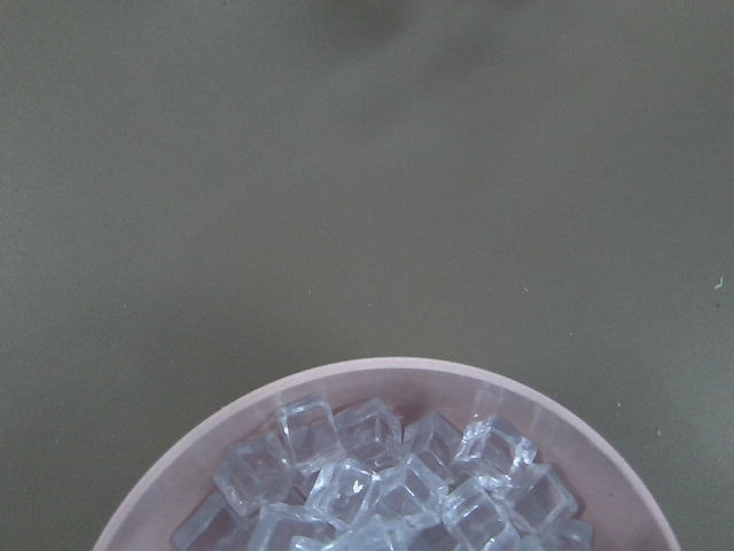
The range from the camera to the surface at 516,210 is eleven inches.
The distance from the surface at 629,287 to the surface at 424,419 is five inches.
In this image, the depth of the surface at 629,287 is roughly eleven inches.
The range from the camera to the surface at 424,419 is nine inches.
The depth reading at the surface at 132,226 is ten inches.
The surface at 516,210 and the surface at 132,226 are eight inches apart.
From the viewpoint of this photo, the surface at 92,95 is ten inches away.
